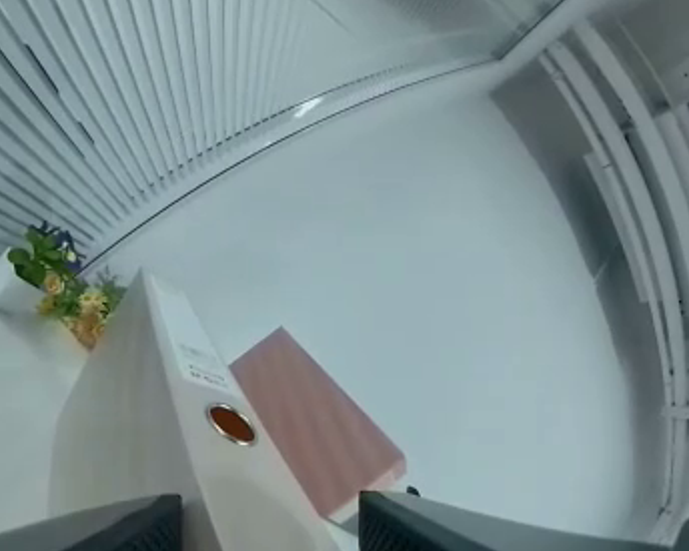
**Question:** Find the distance between the spot at [369, 529] and the spot at [155, 103]. I need it in millimetres. Just the number.
**Answer:** 549

**Question:** Which is nearest the camera out of the spot at [277, 351] and the spot at [369, 529]?
**Answer:** spot at [369, 529]

**Question:** Depth of the spot at [485, 171] from the viewer (millimetres)? Just the number.
**Answer:** 1337

